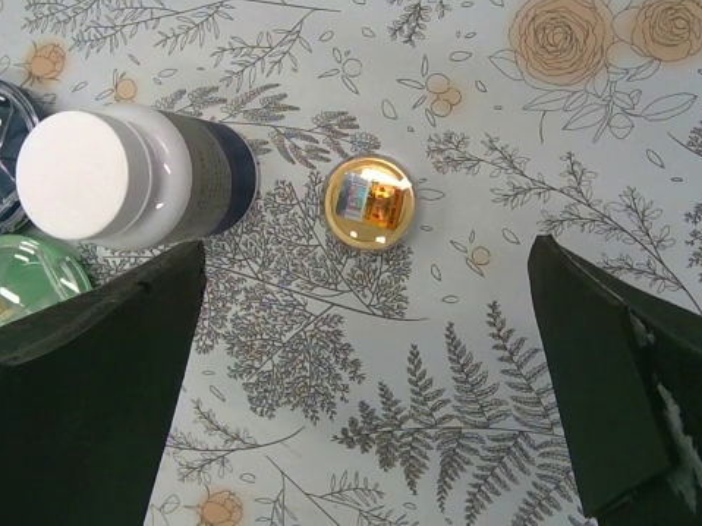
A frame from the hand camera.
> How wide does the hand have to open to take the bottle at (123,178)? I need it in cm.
4.7
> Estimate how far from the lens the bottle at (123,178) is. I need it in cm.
16.6
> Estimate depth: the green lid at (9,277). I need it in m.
0.259
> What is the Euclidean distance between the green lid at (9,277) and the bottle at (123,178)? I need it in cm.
13.9
